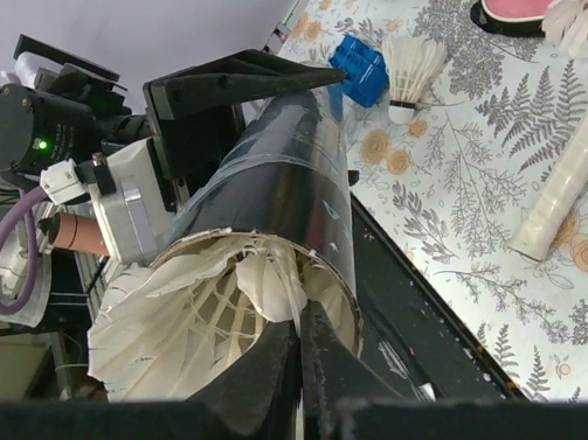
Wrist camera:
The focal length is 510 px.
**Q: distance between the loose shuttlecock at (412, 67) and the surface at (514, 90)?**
About 3.9 in apart.

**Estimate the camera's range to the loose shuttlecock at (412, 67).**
19.6 in or so.

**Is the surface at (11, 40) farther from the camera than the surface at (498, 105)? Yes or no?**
yes

